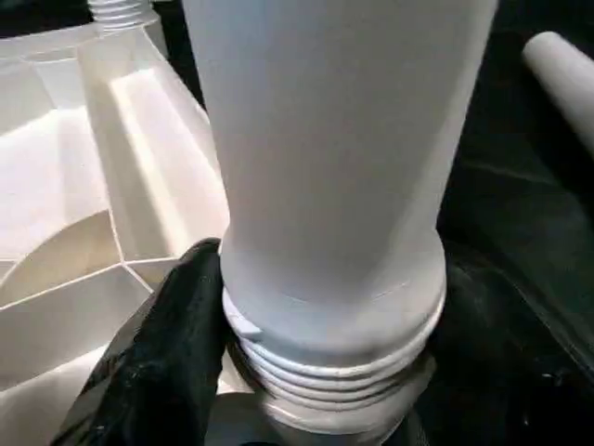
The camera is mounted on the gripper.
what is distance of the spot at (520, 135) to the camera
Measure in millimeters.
Somewhere near 220 millimeters.
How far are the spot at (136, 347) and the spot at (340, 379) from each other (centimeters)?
I get 4.4 centimeters.
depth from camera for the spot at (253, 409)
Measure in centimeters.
8.8 centimeters or so.
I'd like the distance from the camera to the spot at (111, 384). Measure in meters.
About 0.063 meters.
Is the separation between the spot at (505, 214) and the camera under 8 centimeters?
no
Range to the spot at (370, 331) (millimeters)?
It's about 78 millimeters away.
